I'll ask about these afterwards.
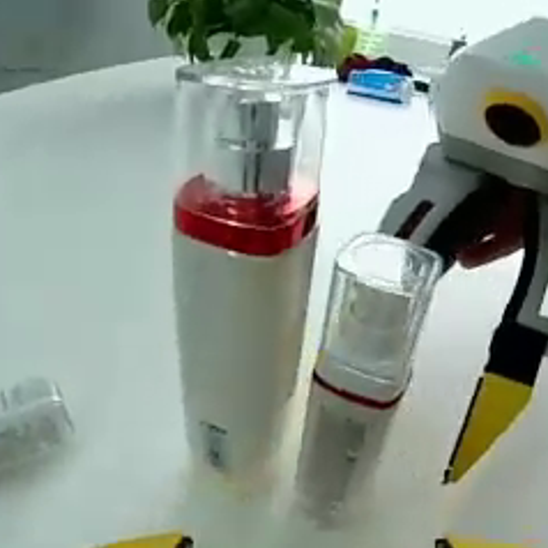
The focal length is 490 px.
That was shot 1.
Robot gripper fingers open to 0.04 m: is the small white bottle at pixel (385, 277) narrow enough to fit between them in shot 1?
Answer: Yes
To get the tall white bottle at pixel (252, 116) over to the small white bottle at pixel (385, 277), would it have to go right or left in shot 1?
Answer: Right
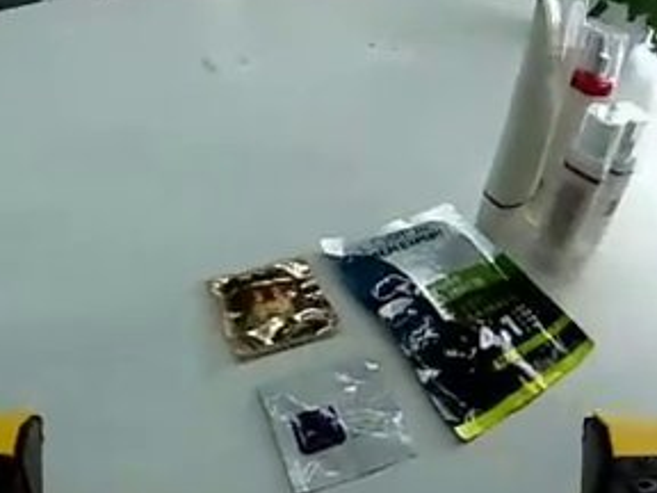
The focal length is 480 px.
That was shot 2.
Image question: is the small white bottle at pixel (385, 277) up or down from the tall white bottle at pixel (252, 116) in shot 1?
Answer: Down
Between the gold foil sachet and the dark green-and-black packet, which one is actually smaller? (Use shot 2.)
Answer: The gold foil sachet
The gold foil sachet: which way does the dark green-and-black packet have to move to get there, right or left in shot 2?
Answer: Left
